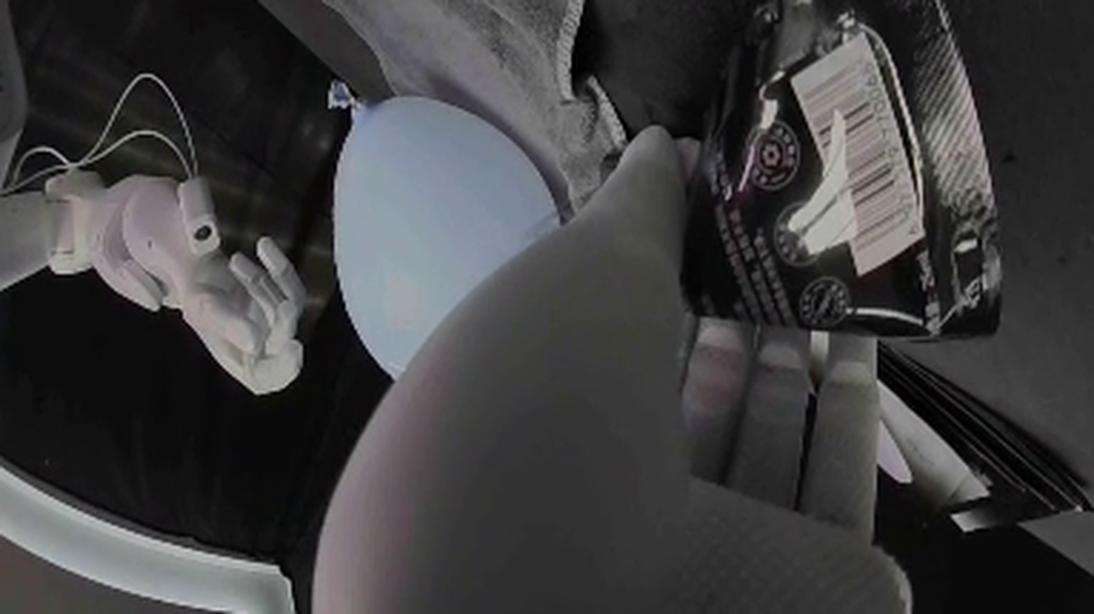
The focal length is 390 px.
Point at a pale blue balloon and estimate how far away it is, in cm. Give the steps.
Pixel: (444, 232)
Edge pixels: (338, 280), (498, 129)
Apparent span = √((498 − 338)² + (280 − 129)²) = 220 px
Actual span ≈ 14.0 cm
Distance from the camera = focal length × actual span / apparent span = 390 × 14.0 / 220 = 24.8 cm
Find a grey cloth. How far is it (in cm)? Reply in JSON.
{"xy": [472, 4], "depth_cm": 15.6}
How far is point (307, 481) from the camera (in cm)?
127.0
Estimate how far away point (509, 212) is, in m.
0.244
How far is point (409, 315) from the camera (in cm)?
23.1
